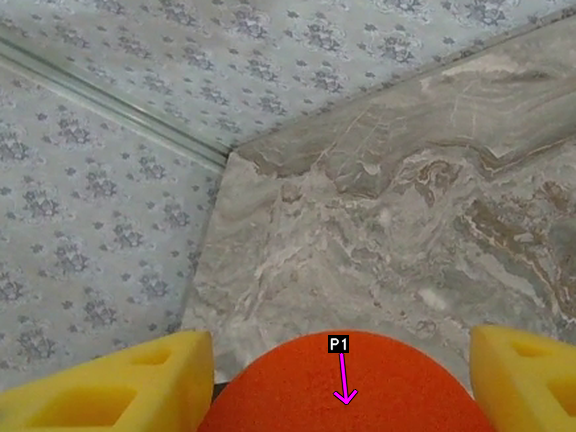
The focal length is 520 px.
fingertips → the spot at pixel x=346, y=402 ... 1.5 centimeters
